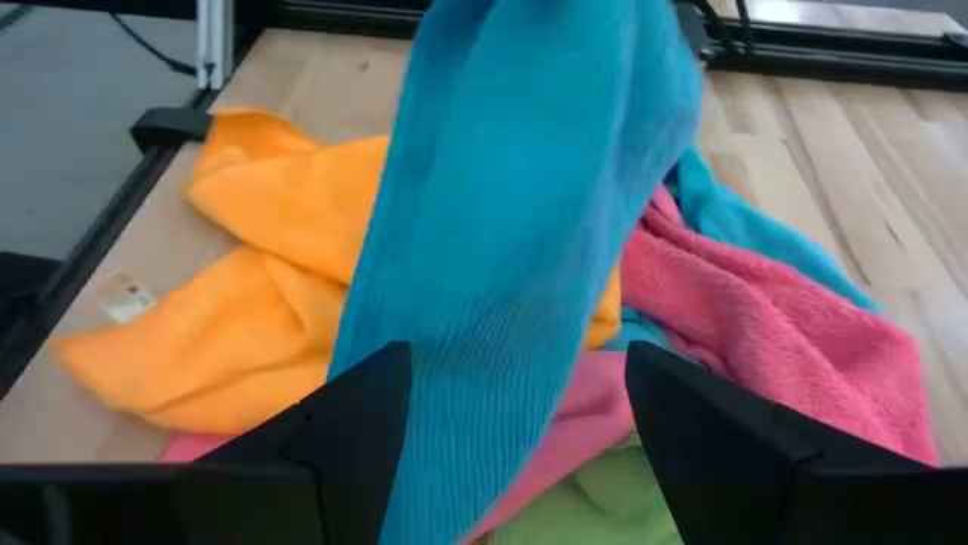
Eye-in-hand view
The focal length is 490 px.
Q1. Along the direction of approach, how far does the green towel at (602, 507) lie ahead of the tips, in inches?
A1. approximately 1.9in

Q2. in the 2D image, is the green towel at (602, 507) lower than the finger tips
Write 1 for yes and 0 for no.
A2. 1

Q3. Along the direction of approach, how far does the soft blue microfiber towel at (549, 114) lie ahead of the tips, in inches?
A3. approximately 1.1in

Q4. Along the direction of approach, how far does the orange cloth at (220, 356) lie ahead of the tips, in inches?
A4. approximately 4.5in

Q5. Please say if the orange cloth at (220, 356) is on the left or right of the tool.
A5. left

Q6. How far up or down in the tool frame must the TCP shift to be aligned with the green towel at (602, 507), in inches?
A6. down by 3.6in

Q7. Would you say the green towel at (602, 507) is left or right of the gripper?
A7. right

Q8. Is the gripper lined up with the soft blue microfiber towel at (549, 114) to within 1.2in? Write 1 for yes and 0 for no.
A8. 0

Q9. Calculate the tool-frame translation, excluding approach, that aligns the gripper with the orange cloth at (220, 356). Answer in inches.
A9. left by 5.4in and down by 2.6in

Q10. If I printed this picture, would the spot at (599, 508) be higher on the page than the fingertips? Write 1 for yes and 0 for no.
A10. 0

